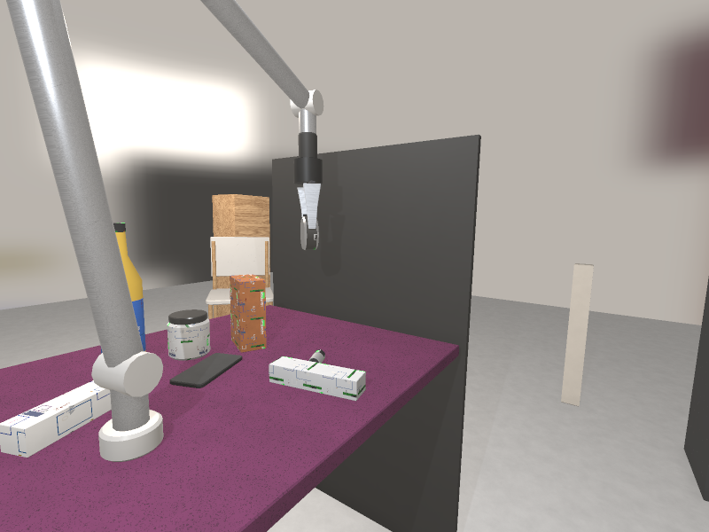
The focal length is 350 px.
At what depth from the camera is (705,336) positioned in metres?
1.439

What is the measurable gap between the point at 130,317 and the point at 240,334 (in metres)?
0.393

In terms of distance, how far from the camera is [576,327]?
1.905m

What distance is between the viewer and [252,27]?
62.8 centimetres

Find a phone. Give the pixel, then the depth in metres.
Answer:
[206,371], 0.714 metres

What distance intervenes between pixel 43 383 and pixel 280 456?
523 mm

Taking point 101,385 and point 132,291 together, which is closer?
point 101,385

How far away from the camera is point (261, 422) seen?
1.807 ft

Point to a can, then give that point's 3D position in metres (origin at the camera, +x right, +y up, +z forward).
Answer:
(308, 235), at (-0.110, 0.074, 0.856)

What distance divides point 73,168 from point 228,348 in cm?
57.2

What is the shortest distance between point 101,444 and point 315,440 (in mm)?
274

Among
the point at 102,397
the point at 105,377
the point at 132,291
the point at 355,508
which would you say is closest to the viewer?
the point at 105,377

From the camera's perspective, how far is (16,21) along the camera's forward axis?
344 mm

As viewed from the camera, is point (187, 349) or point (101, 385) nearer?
point (101, 385)

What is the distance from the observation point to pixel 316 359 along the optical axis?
748mm

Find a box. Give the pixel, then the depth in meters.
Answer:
[318,378], 0.645 meters

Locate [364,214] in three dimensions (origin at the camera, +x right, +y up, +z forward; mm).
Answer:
(31, 158, 1080)

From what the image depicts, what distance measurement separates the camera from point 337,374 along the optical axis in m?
0.642

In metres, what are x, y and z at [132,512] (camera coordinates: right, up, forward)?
(-0.237, -0.263, 0.379)

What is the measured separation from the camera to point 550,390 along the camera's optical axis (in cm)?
211.9
